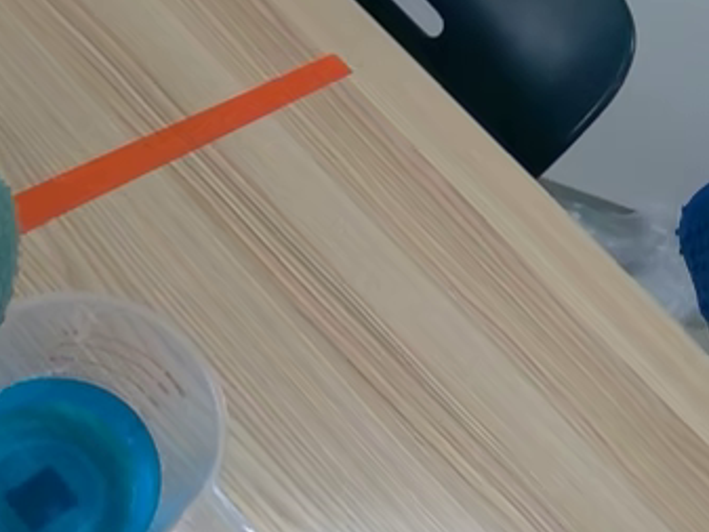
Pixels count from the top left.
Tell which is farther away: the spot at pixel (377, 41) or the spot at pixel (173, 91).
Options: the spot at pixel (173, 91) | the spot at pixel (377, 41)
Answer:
the spot at pixel (377, 41)
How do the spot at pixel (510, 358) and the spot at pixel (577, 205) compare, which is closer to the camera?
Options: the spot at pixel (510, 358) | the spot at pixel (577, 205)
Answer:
the spot at pixel (510, 358)
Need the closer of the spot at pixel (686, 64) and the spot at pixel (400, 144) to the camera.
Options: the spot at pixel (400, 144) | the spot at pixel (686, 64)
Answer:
the spot at pixel (400, 144)
